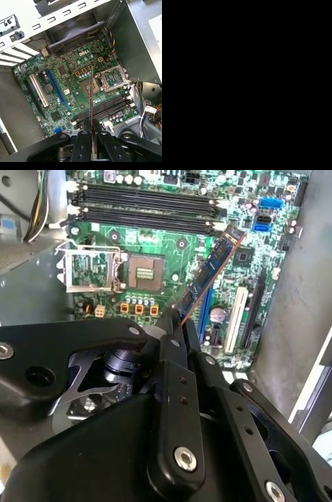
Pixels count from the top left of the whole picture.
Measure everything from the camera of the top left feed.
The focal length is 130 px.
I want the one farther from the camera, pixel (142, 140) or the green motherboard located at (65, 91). The green motherboard located at (65, 91) is the farther one.
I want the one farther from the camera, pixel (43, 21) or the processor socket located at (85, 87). The processor socket located at (85, 87) is the farther one.
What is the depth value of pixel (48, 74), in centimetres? Close to 32.8 centimetres.
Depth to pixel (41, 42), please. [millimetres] It's 259 millimetres away.
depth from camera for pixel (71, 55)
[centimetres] Its depth is about 33.6 centimetres.
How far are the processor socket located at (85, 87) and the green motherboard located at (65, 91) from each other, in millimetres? About 53 millimetres.
